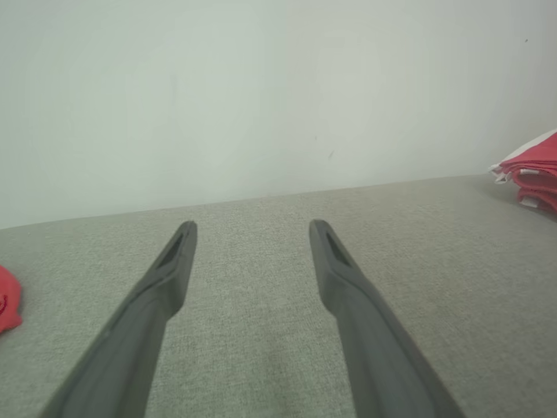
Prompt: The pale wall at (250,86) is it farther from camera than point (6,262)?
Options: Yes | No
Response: Yes

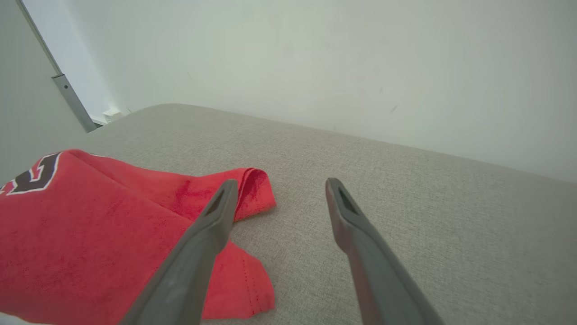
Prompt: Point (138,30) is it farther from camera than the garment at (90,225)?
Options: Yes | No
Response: Yes

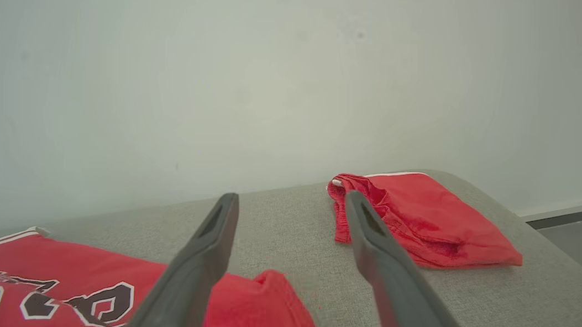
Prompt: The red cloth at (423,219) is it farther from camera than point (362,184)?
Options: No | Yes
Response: No

